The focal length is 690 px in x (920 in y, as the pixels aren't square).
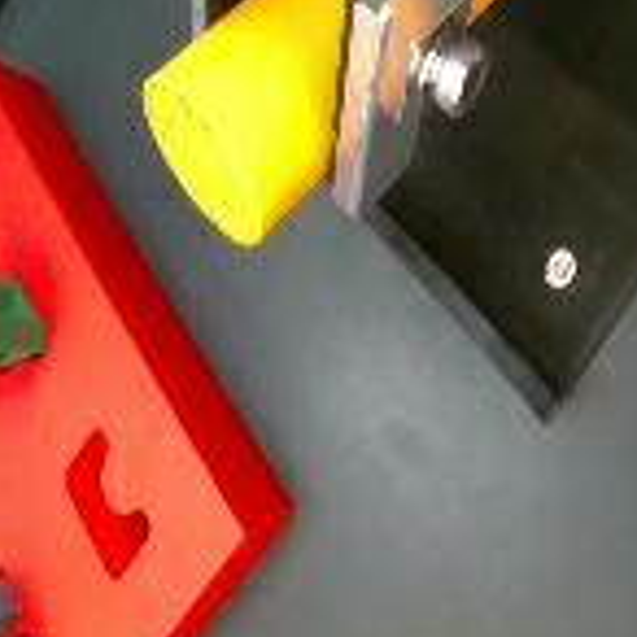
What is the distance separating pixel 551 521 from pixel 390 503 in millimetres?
61

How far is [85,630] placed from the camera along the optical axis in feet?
0.926

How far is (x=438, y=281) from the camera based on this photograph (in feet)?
0.744

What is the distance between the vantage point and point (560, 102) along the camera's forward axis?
10.34 inches

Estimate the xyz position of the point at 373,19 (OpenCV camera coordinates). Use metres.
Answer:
(0.009, -0.037, 0.111)

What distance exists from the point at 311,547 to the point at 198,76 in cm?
20.3

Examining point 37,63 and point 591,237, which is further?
point 37,63

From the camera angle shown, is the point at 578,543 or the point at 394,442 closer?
the point at 578,543

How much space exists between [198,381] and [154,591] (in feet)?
0.224

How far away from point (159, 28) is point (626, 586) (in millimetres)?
274

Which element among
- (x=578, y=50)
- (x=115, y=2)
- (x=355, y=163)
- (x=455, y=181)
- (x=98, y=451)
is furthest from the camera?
(x=115, y=2)

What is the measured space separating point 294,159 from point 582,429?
6.78 inches

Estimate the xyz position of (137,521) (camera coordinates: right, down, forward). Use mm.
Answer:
(-83, 70, 314)

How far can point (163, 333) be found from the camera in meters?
0.302

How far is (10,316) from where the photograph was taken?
292 mm

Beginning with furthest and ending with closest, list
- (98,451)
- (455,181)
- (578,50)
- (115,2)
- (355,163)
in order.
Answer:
(115,2) > (98,451) > (455,181) > (578,50) > (355,163)

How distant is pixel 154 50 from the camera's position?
337 mm

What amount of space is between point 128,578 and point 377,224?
146 mm

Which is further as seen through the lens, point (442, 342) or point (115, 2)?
point (115, 2)

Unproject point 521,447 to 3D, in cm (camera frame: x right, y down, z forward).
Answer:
(7.7, 3.6, 27.2)

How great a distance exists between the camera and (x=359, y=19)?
0.114m

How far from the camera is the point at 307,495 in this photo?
302 mm

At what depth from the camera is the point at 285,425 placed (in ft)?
1.007
